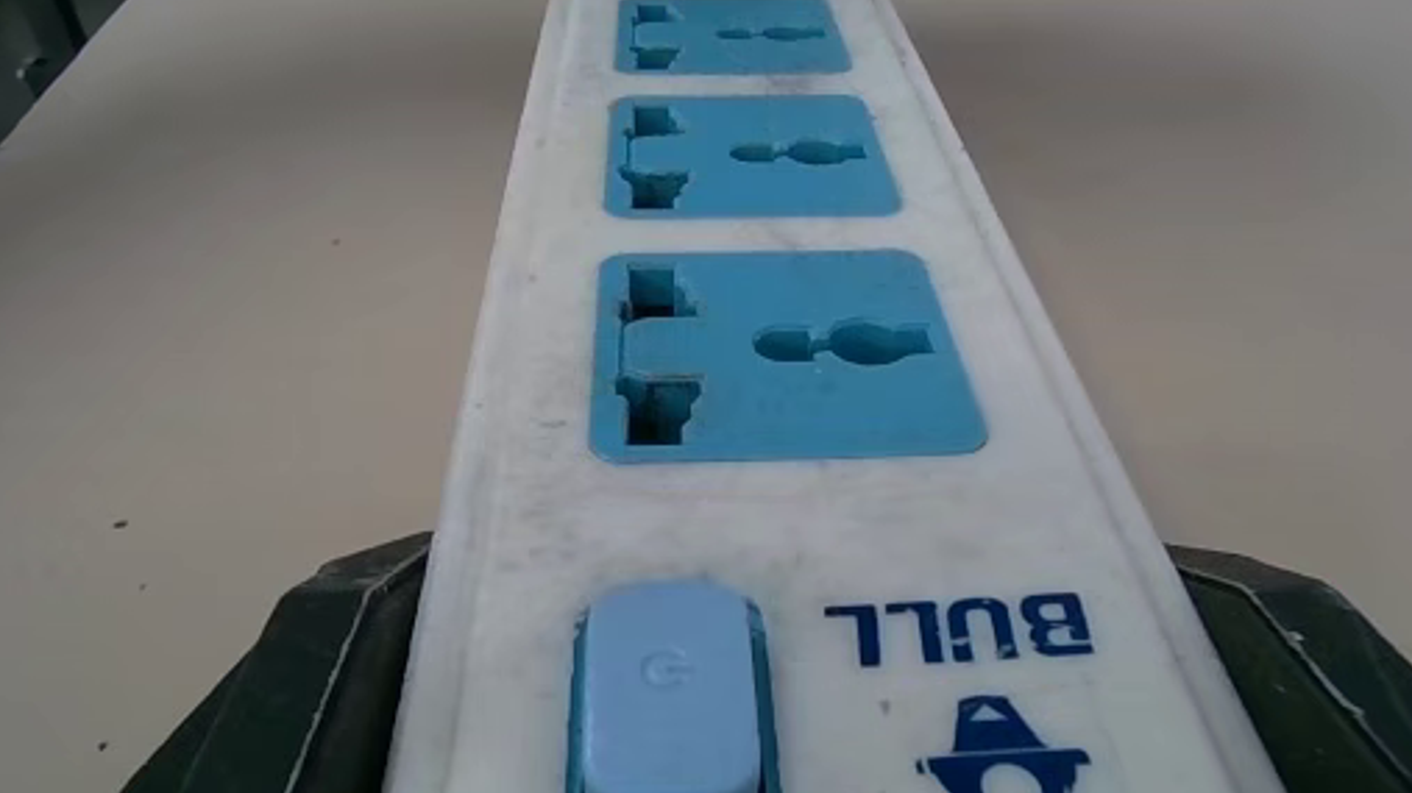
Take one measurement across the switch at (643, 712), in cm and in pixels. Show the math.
Physical size ≈ 1.1 cm
Edges: (580, 712), (758, 712)
Apparent size = 758 - 580 = 178 px
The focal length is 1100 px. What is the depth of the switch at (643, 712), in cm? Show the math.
Depth = focal length · physical size / apparent size = 1100 · 1.1 / 178 = 6.8 cm
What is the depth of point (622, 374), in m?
0.095
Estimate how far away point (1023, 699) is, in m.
0.068
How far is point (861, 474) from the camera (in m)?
0.084
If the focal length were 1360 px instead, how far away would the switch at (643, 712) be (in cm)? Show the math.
Depth = focal length · physical size / apparent size = 1360 · 1.1 / 178 = 8.4 cm
